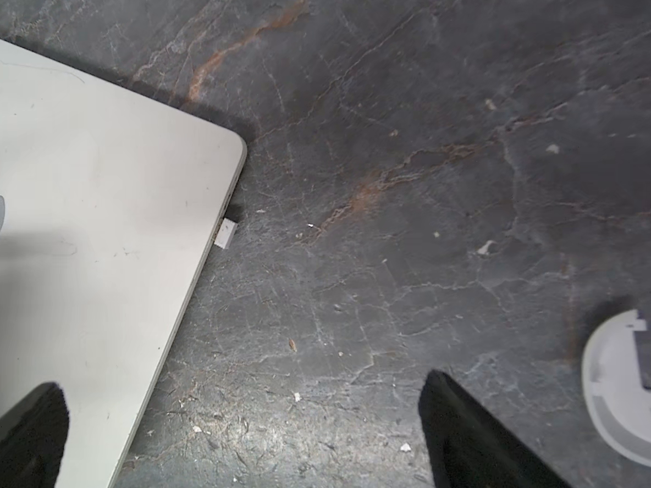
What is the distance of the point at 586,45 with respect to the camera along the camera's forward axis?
0.178 m

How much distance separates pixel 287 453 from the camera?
0.677ft

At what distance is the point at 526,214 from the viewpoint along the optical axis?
0.609ft

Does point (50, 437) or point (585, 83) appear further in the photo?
point (585, 83)

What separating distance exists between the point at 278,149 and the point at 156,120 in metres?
0.078

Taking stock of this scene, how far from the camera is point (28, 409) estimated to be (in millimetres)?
74

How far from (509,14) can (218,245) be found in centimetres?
17.3

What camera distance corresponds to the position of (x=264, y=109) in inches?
7.73

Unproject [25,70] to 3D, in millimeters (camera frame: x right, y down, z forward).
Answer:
(-209, -113, 208)

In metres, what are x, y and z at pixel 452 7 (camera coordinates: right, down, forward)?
(0.058, -0.104, 0.183)

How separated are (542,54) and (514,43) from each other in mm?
12

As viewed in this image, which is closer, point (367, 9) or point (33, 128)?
point (367, 9)

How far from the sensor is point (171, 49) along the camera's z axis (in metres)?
0.201

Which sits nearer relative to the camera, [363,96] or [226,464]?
[363,96]

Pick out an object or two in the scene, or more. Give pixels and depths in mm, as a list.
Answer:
- wireless mouse receiver (226, 231): 201 mm
- laptop (60, 156): 209 mm

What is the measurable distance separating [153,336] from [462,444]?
0.173 m

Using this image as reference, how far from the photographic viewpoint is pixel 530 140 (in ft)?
0.601

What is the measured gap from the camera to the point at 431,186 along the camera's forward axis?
189 mm
